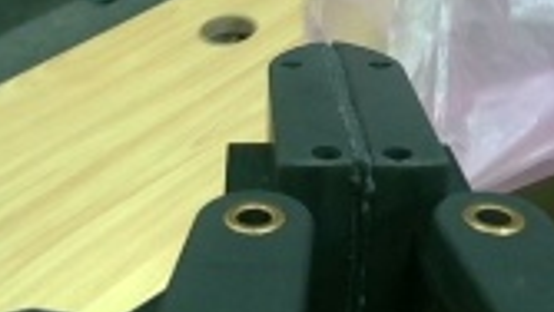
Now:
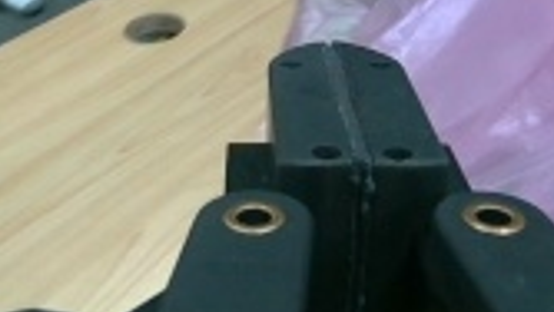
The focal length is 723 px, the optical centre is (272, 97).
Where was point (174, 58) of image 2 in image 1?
[245, 58]
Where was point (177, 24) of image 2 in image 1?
[249, 27]
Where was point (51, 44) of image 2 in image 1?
[133, 41]
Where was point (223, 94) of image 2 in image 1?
hidden
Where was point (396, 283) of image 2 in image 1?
on the gripper
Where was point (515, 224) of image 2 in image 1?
on the gripper
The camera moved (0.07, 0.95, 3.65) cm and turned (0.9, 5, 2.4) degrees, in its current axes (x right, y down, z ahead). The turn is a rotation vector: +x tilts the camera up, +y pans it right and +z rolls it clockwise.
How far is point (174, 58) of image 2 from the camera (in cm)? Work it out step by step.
In image 1: (245, 58)
Lens distortion: small
With the camera's turn undone = (245, 58) rotated by (-0.9, -5, -2.4) degrees = (180, 72)
Shift in y = 72 - 58 = 14 px
Pixels from centre = 72 - 97 = -25 px
Depth = (focal length * move down - pixels from centre * move ahead) / shift = (723 * 0.95 - (-25) * 3.65) / 14 = (686.85 - (-91.25)) / 14 = 778.1 / 14 = 55.6 cm
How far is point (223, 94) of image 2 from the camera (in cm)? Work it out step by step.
In image 1: hidden, so can't triangulate
Depth: about 50.9 cm
